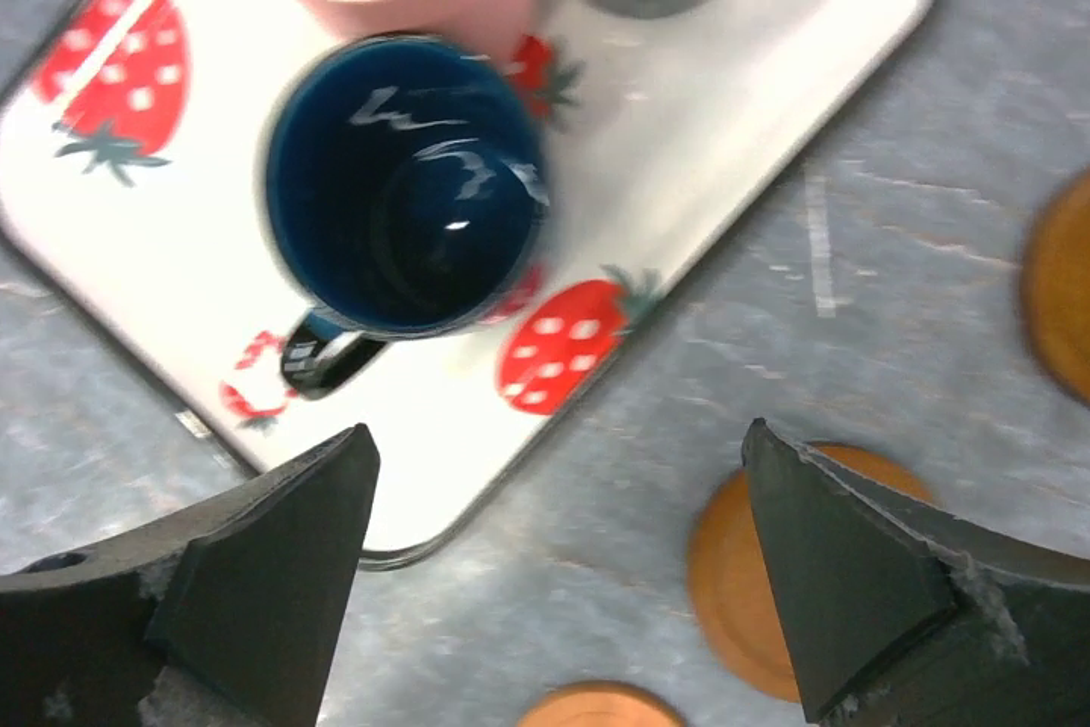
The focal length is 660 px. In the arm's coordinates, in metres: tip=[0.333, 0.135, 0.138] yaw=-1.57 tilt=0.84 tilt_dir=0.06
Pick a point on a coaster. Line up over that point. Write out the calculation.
Coaster: pixel (1086, 288)
Where the gripper would land: (581, 391)
Gap right in the image ≈ 0.196 m
Gap up in the image ≈ 0.043 m
Image right, in the arm's axes = (cos(yaw), sin(yaw)) = (cos(-1.57), sin(-1.57)) = (0.001, -1.000)
Image up, in the arm's axes = (-sin(yaw), cos(yaw)) = (1.000, 0.001)
Move = gap right × image right + gap up × image up = 0.196 × (0.001, -1.000) + 0.043 × (1.000, 0.001) = (0.043, -0.196) m
New position = tip + move = (0.333, 0.135) + (0.043, -0.196) = (0.376, -0.061) m
Length of the move = √(0.043² + (-0.196)²) = 0.201 m
Lined up to begin with (within 0.02 m)? 0.201 ≥ 0.02, so no
